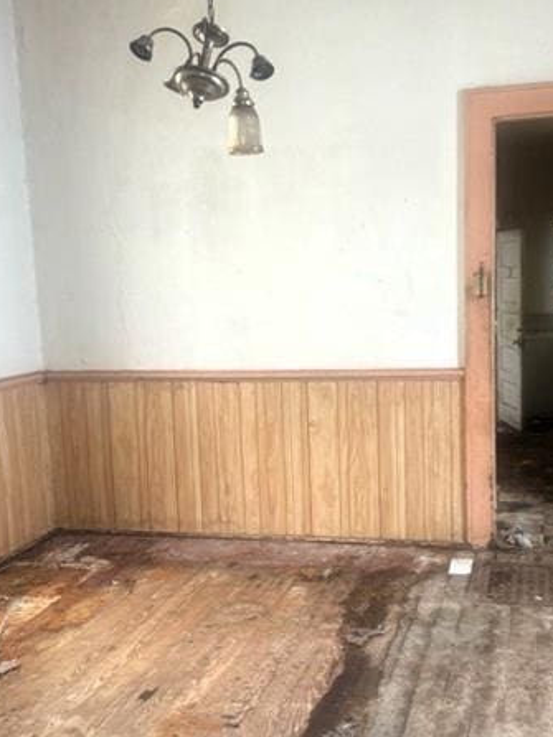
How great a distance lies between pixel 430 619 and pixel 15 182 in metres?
3.09

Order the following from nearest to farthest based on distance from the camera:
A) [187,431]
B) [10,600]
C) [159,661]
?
[159,661], [10,600], [187,431]

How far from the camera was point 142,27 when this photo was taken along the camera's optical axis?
4552 millimetres

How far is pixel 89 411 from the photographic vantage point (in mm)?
4822

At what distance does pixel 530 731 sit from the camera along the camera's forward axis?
99.1 inches

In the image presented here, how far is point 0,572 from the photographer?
428cm

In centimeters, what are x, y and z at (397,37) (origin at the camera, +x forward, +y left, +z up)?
(421, -58, 157)

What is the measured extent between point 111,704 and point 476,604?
5.11ft

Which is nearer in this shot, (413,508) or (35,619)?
(35,619)

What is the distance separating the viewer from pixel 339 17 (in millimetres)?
4271

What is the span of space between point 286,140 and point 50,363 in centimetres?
178

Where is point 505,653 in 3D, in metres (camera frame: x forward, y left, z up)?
(3.07, -0.84, -1.04)

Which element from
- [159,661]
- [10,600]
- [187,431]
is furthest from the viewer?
[187,431]

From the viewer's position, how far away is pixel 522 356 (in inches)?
311

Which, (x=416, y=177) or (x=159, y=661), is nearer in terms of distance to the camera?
(x=159, y=661)

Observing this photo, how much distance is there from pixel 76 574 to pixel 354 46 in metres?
2.88

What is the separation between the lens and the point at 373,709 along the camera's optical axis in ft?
8.87

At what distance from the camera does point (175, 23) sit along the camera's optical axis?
177 inches

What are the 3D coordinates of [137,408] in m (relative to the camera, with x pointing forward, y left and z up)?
(4.75, 0.75, -0.22)

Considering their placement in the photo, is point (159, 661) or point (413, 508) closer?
point (159, 661)

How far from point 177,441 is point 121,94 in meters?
1.82

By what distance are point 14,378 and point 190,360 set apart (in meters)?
0.92

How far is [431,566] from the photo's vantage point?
405cm
